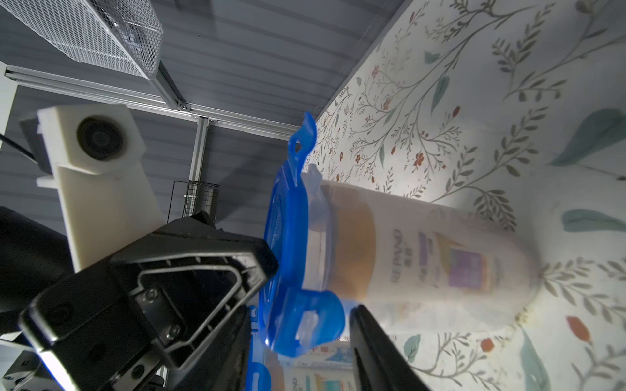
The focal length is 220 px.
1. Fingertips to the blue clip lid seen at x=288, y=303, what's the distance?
0.017 meters
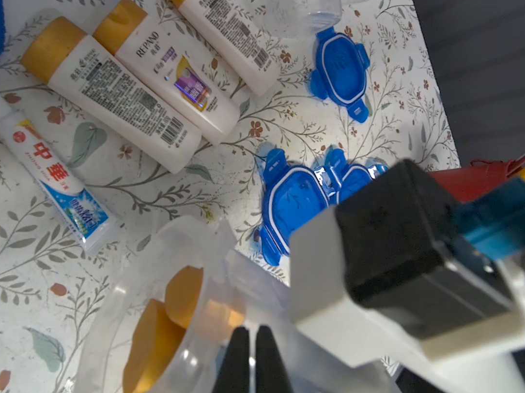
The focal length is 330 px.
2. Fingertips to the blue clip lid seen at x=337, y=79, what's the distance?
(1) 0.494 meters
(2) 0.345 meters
2
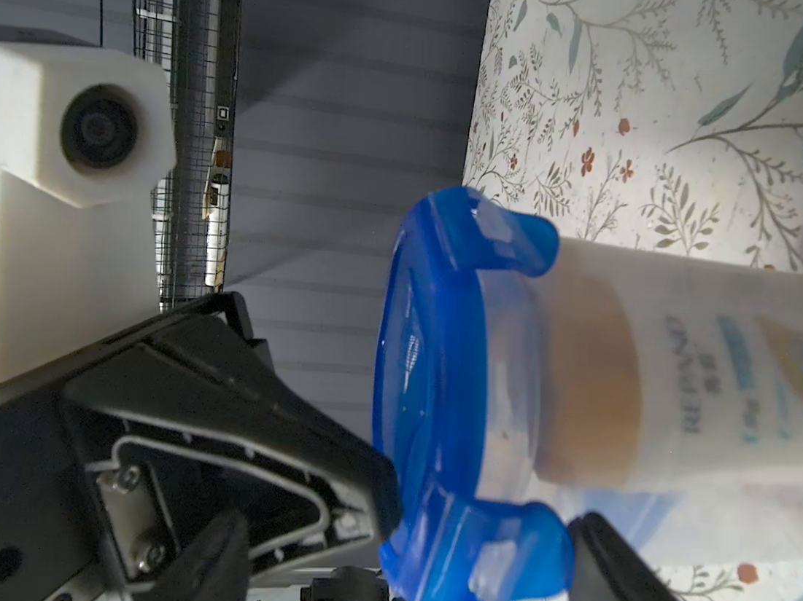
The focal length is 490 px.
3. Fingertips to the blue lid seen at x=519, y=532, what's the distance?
0.020 meters
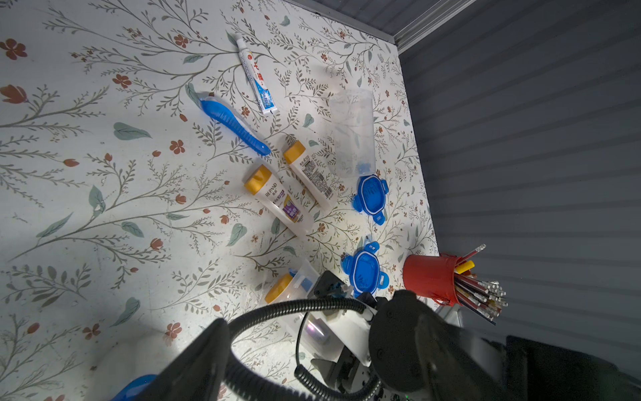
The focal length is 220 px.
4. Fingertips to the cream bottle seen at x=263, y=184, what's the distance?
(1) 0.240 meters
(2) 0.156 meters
1
